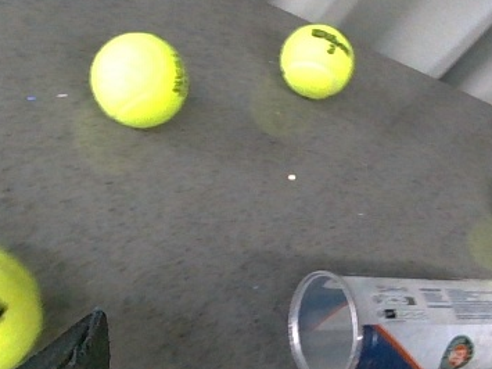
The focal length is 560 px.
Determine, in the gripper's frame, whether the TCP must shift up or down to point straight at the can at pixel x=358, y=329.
down
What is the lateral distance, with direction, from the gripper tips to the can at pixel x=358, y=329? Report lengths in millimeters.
39mm right
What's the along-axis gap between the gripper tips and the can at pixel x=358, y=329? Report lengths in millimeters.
178mm
